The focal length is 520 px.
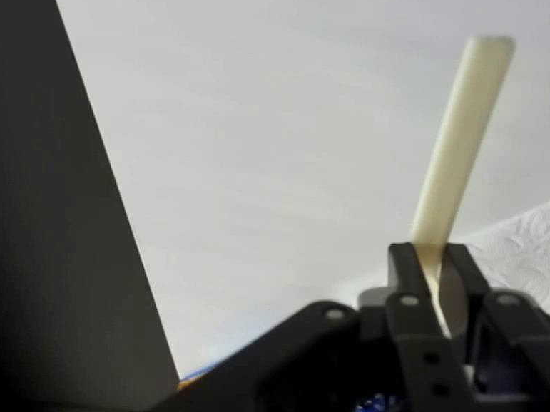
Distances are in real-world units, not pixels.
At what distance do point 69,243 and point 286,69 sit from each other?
59.4cm

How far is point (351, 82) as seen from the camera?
0.210 meters

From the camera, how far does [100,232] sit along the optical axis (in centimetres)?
69.8

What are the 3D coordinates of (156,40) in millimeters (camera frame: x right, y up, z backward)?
(-46, 65, -216)

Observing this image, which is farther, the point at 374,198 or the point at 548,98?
the point at 374,198

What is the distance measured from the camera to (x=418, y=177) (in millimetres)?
236

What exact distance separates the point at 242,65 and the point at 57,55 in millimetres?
366

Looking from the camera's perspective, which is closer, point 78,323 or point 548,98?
point 548,98

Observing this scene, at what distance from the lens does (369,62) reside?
0.202 meters

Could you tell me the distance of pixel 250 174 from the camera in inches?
10.03

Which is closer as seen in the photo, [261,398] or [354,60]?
[261,398]

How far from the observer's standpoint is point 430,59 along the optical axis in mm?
196

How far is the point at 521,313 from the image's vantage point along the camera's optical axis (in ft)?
0.382

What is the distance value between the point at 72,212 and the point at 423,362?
0.649m

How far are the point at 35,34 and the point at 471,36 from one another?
0.437m

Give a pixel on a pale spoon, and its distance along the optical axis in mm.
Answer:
(463, 139), 132 mm

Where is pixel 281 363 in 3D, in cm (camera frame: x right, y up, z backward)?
(0.1, -3.1, -10.1)

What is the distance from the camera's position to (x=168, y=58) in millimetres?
220
